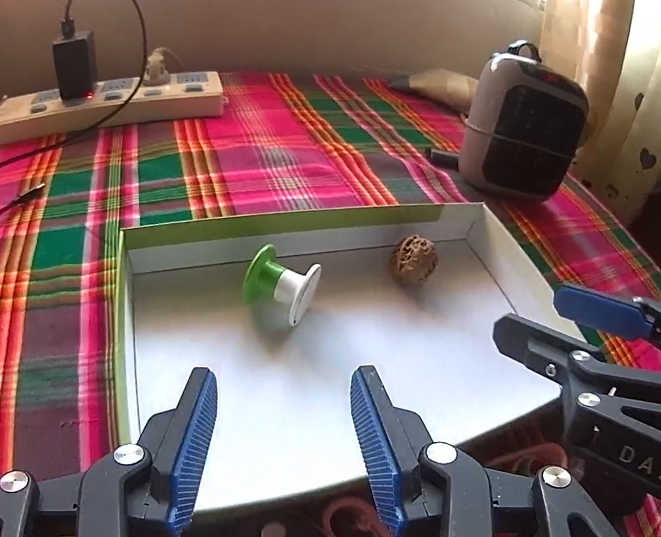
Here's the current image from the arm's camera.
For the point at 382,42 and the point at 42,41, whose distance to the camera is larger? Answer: The point at 382,42
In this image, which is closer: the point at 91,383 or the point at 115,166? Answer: The point at 91,383
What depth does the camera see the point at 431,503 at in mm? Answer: 67 mm
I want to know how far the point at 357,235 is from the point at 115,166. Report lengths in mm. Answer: 202 mm
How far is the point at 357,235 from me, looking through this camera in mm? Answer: 249 mm
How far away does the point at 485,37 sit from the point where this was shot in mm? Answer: 550 mm
